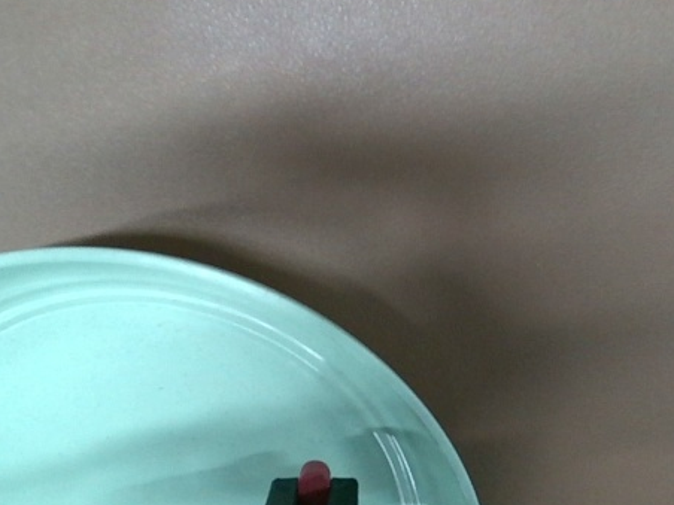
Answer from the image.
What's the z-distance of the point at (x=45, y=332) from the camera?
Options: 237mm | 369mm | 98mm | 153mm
153mm
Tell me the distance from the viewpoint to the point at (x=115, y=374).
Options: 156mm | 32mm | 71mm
156mm
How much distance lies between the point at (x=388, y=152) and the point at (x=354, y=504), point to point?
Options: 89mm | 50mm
89mm
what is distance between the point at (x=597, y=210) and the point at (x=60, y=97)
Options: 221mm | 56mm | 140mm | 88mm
140mm
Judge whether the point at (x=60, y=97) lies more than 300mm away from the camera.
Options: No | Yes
No
